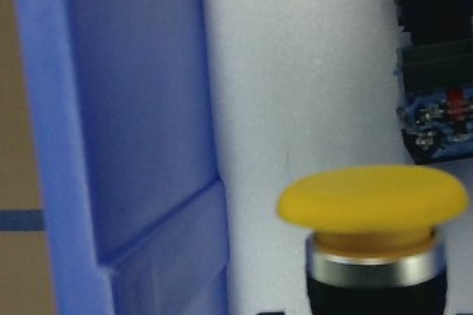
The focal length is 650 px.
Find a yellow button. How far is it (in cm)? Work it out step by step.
Pixel: (360, 209)
Endpoints: (277, 210), (463, 210)
Span in the image = 463 - 277 = 186 px
Physical span ≈ 4.3 cm
Distance = focal length × physical span / span in the image = 650 × 4.3 / 186 = 15.0 cm
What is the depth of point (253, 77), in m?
0.247
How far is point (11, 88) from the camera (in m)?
0.284
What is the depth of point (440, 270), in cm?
14.0
